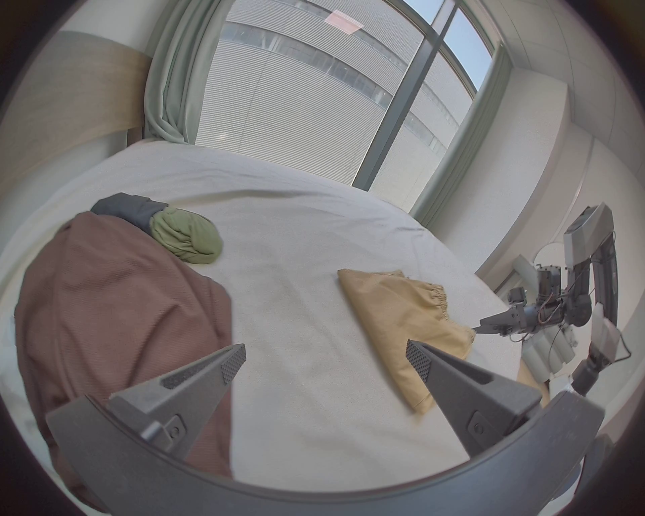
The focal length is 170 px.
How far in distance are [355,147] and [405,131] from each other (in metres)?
0.472

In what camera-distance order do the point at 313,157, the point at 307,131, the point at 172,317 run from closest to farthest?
the point at 172,317, the point at 307,131, the point at 313,157

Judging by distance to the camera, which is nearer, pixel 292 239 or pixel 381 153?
pixel 292 239

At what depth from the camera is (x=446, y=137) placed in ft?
4.227

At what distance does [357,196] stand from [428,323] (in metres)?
0.941

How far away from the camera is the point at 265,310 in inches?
8.96

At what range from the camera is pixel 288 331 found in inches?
8.56

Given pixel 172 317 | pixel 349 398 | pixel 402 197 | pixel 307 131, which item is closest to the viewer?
pixel 172 317

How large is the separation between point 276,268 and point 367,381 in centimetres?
22.5

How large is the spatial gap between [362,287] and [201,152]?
94.7cm

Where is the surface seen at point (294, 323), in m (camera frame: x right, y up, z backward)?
(-0.039, -0.090, -0.229)

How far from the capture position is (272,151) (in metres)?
1.044

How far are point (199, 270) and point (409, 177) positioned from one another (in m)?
1.810

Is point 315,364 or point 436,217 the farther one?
point 436,217

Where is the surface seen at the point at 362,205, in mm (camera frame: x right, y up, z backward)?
(214, 286, -896)

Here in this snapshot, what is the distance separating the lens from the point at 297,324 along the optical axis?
231 mm

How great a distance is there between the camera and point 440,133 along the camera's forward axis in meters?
1.244

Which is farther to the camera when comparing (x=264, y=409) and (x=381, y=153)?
(x=381, y=153)

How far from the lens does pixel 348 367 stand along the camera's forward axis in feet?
0.677

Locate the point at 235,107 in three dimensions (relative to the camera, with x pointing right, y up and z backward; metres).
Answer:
(-0.519, 0.905, -0.765)

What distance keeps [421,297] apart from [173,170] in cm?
79.3

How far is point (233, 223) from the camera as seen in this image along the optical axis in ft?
1.116

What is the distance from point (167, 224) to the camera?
0.209m
